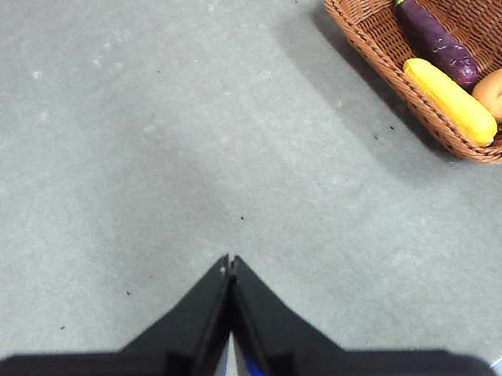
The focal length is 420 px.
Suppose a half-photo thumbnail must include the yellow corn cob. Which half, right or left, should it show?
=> Right.
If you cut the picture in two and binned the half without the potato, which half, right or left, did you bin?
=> Left.
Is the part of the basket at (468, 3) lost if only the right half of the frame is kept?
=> No.
